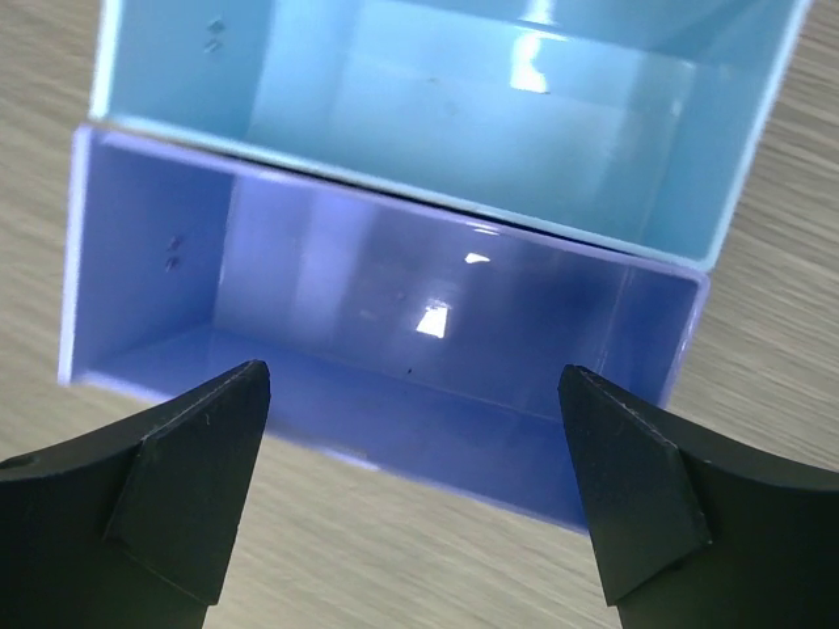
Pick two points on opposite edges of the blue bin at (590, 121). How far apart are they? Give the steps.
Physical size: about 16.3 cm
Edges: (160, 135), (759, 135)
Size in pixels = 759 - 160 = 599 px
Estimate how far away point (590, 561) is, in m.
0.208
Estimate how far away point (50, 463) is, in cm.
7.4
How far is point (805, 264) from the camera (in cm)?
18.2
